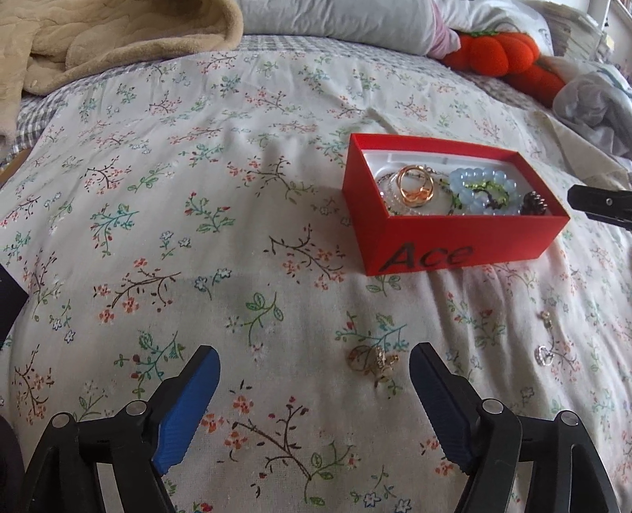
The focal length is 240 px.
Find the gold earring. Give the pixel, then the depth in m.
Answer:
[377,364], 0.157 m

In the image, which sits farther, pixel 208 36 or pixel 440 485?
pixel 208 36

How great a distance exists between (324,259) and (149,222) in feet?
0.44

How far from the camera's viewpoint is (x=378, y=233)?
167 millimetres

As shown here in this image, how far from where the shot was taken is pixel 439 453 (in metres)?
0.12

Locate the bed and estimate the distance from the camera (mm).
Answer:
(198,197), 214 mm

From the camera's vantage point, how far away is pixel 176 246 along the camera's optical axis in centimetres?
18.3

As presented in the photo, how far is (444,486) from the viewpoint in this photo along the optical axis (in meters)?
0.11

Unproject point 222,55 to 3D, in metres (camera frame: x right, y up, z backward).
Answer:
(-0.146, 0.324, -0.344)

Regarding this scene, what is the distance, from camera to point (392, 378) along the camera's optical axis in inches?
6.02

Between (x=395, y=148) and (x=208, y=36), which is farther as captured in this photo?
(x=208, y=36)

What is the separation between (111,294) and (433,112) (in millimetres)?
488

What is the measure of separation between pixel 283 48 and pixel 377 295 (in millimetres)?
454

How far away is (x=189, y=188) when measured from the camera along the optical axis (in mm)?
220

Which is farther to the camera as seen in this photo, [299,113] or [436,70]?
[436,70]

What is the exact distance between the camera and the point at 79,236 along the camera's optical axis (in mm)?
176

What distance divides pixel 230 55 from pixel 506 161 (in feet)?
1.34

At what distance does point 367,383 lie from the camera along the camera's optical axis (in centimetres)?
15.0

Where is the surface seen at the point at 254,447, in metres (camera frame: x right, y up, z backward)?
(-0.031, -0.089, -0.120)
